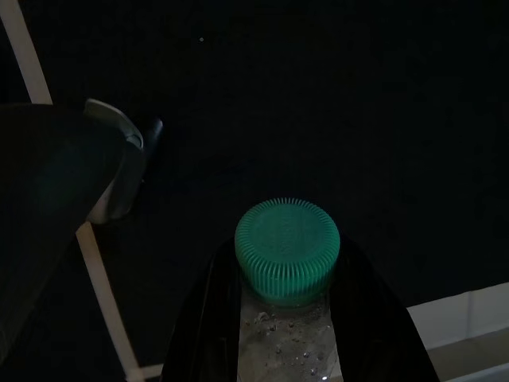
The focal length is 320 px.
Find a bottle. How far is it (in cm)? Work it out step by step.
Pixel: (289, 262)
Edges: (242, 290), (326, 290)
Size in pixels = 326 − 242 = 84 px
True size ≈ 2.2 cm
Depth = focal length × true size ÷ size in pixels = 320 × 2.2 ÷ 84 = 8.4 cm
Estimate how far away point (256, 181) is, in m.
0.636
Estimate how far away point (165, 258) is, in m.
0.638
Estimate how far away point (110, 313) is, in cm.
65.8
